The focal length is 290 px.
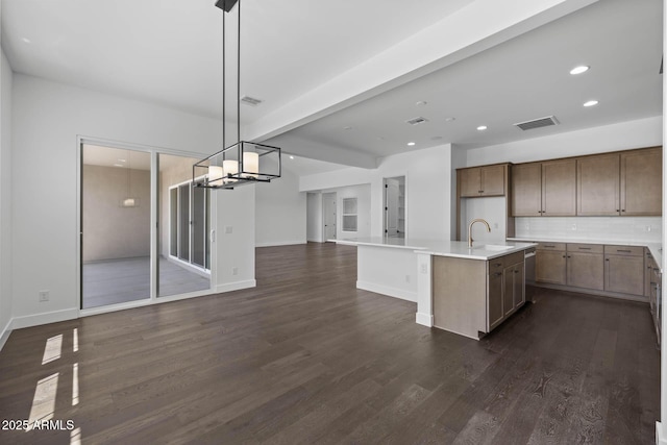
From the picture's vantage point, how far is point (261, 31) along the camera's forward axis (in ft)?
8.45

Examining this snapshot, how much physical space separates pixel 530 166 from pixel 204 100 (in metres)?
5.66

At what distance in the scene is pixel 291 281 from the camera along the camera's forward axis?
5.66 metres

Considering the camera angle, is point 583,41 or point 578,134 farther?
point 578,134

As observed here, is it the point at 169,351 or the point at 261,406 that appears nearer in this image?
the point at 261,406

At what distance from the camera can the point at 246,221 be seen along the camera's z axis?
522cm

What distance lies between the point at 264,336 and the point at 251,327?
0.31 m

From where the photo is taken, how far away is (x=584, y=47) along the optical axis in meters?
2.66

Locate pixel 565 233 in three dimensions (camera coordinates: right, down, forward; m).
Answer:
(4.22, 0.21, 5.31)

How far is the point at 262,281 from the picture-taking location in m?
5.67

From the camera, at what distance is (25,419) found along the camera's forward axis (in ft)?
6.01

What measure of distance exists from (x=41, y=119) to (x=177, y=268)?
2.78m

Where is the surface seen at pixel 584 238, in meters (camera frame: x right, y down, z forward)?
(4.34, 0.27, 5.05)

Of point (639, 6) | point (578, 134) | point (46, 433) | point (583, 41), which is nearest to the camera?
point (46, 433)

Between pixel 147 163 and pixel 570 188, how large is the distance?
6.82 metres

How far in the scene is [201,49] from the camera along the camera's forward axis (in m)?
2.88

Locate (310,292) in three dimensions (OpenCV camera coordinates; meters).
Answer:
(-0.39, 1.17, 4.89)

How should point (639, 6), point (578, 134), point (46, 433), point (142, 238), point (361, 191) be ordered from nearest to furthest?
point (46, 433) → point (639, 6) → point (142, 238) → point (578, 134) → point (361, 191)

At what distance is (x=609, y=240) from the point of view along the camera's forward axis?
4723 mm

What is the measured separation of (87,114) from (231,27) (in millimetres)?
2581

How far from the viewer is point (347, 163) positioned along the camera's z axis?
23.2 feet

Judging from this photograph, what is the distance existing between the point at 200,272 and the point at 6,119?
307cm

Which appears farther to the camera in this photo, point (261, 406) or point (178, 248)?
point (178, 248)
